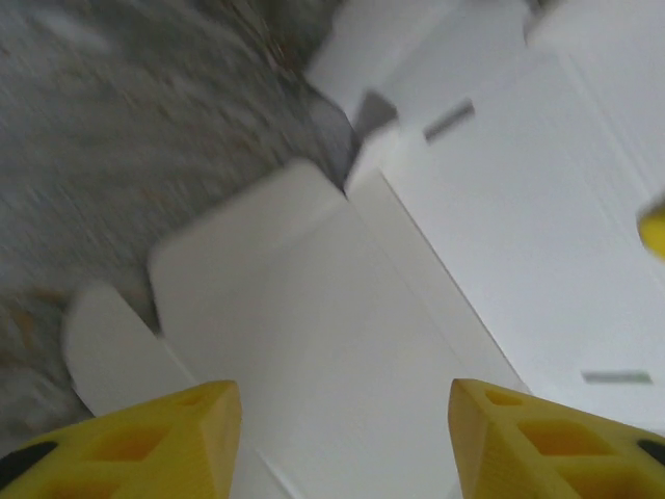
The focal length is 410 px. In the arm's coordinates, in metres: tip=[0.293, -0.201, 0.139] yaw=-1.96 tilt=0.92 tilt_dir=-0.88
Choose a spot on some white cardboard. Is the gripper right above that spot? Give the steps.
White cardboard: at (343, 313)
Where the gripper would land: (206, 395)
Gap right in the picture: about 0.078 m
Gap up in the picture: about 0.048 m
Picture right, in the arm's axes = (cos(yaw), sin(yaw)) = (cos(-1.96), sin(-1.96)) = (-0.379, -0.925)
Picture up, in the arm's axes = (-sin(yaw), cos(yaw)) = (0.925, -0.379)
Move = gap right * picture right + gap up * picture up = 0.078 * (-0.379, -0.925) + 0.048 * (0.925, -0.379) = (0.015, -0.090) m
Goal = tip + move = (0.293, -0.201) + (0.015, -0.090) = (0.308, -0.291) m
Length of the move = sqrt(0.015^2 + (-0.090)^2) = 0.091 m
Lined up (within 0.02 m)? 0.091 >= 0.02, so no
